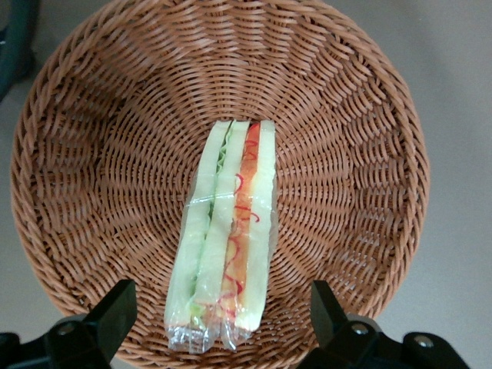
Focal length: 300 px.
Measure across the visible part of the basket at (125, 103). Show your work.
Physical size ~ 29.2 cm
Edge pixels: (11, 184), (428, 184)
Size in pixels = 428 - 11 = 417 px
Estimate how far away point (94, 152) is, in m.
0.239
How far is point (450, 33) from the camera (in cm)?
25.8
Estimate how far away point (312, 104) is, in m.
0.245
